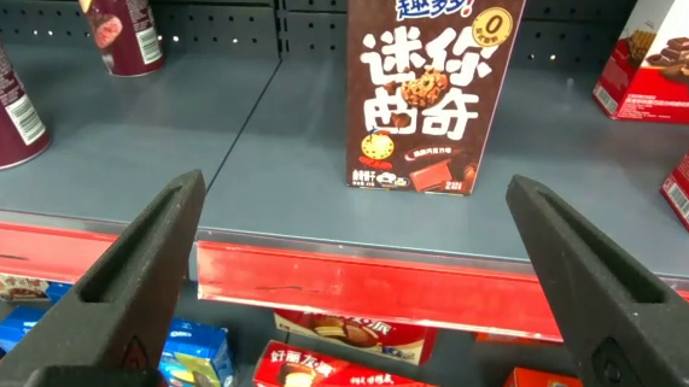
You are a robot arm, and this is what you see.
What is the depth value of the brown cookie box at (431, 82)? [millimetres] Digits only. 221
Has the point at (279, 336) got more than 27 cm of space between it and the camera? yes
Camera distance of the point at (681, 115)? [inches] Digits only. 13.4
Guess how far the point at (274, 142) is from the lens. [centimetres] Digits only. 32.3
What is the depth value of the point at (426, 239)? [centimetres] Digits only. 24.4
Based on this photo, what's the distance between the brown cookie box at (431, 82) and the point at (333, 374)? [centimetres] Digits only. 37.5
